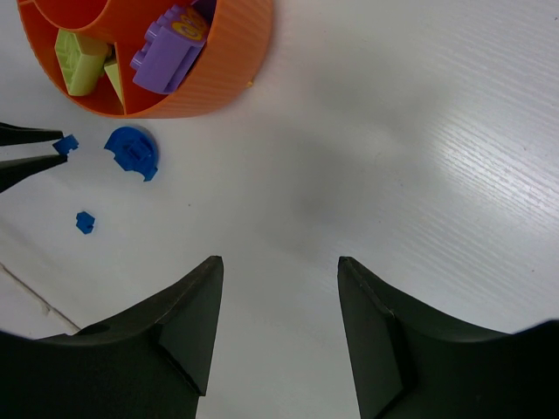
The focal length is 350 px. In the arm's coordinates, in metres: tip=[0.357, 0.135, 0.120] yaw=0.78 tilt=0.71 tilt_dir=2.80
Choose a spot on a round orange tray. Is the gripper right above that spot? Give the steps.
Round orange tray: at (231, 57)
Spot straight below the gripper: (340, 205)
Gap right in the picture ≈ -0.055 m
Gap up in the picture ≈ 0.101 m
Picture right, in the arm's axes = (cos(yaw), sin(yaw)) = (cos(0.78), sin(0.78)) = (0.711, 0.703)
Picture up, in the arm's axes = (-sin(yaw), cos(yaw)) = (-0.703, 0.711)
Move = gap right * picture right + gap up * picture up = -0.055 * (0.711, 0.703) + 0.101 * (-0.703, 0.711) = (-0.110, 0.033) m
Target = tip + move = (0.357, 0.135) + (-0.110, 0.033) = (0.247, 0.168) m
Distance to move = sqrt((-0.110)^2 + 0.033^2) = 0.115 m
Lined up (within 0.02 m)? 0.115 >= 0.02, so no
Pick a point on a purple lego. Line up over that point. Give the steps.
Purple lego: at (175, 38)
Spot straight below the gripper: (340, 205)
Gap right in the picture ≈ -0.056 m
Gap up in the picture ≈ 0.099 m
Picture right, in the arm's axes = (cos(yaw), sin(yaw)) = (cos(0.78), sin(0.78)) = (0.711, 0.703)
Picture up, in the arm's axes = (-sin(yaw), cos(yaw)) = (-0.703, 0.711)
Move = gap right * picture right + gap up * picture up = -0.056 * (0.711, 0.703) + 0.099 * (-0.703, 0.711) = (-0.109, 0.031) m
Target = tip + move = (0.357, 0.135) + (-0.109, 0.031) = (0.248, 0.166) m
Distance to move = sqrt((-0.109)^2 + 0.031^2) = 0.113 m
Lined up before moving (within 0.02 m)? 0.113 >= 0.02, so no
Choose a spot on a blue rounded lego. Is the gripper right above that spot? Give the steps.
Blue rounded lego: at (134, 148)
Spot straight below the gripper: (340, 205)
Gap right in the picture ≈ -0.190 m
Gap up in the picture ≈ 0.044 m
Picture right, in the arm's axes = (cos(yaw), sin(yaw)) = (cos(0.78), sin(0.78)) = (0.711, 0.703)
Picture up, in the arm's axes = (-sin(yaw), cos(yaw)) = (-0.703, 0.711)
Move = gap right * picture right + gap up * picture up = -0.190 * (0.711, 0.703) + 0.044 * (-0.703, 0.711) = (-0.166, -0.102) m
Target = tip + move = (0.357, 0.135) + (-0.166, -0.102) = (0.191, 0.033) m
Distance to move = sqrt((-0.166)^2 + (-0.102)^2) = 0.195 m
Lined up (within 0.02 m)? 0.195 >= 0.02, so no
